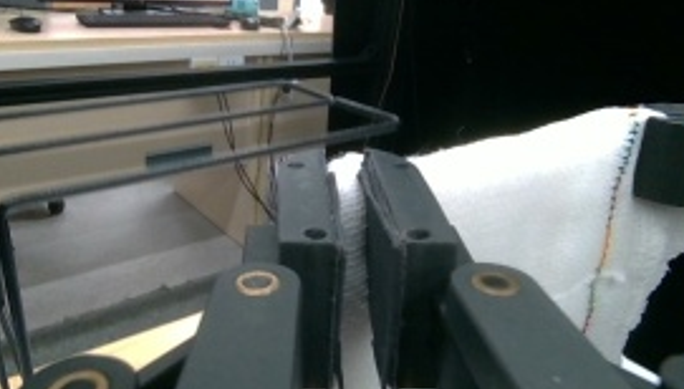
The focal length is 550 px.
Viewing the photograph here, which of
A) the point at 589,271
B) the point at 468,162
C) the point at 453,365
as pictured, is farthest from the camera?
the point at 589,271

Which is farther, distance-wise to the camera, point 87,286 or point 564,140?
point 87,286

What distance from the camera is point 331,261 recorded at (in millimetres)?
80

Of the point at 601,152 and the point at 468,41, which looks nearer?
the point at 601,152

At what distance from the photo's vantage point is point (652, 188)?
0.507ft

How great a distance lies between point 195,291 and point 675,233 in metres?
1.544

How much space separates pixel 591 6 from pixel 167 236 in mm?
1423

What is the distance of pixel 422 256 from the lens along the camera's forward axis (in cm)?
7.8

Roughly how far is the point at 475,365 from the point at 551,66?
55.51 inches

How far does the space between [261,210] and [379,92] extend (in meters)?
0.555

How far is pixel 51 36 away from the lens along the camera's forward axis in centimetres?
120.8

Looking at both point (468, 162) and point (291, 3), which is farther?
point (291, 3)

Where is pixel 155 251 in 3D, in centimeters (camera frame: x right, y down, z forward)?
(-61.6, 18.7, 175.7)

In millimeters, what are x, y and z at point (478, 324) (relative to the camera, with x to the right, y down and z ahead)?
(15, 15, 64)

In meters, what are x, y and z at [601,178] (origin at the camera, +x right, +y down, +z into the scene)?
(0.068, -0.005, 0.150)

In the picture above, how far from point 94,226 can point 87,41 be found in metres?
0.817

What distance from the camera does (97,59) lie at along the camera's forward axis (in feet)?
4.070

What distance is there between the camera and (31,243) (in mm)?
1688

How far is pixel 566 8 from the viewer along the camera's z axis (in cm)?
129.0

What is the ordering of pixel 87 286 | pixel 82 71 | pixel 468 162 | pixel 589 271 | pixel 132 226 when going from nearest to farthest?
pixel 468 162 → pixel 589 271 → pixel 82 71 → pixel 87 286 → pixel 132 226

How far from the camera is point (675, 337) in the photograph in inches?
49.92

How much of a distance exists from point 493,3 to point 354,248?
146.9cm

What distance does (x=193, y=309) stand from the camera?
1.521 m
